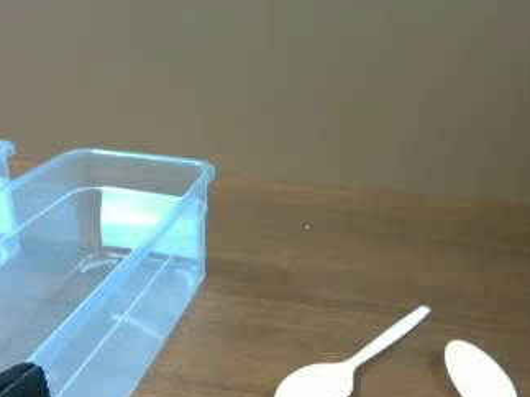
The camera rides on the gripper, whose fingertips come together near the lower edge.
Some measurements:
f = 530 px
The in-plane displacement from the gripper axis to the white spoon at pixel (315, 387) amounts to 3 millimetres to the right and 179 millimetres down.
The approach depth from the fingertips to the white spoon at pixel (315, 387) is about 186 millimetres.
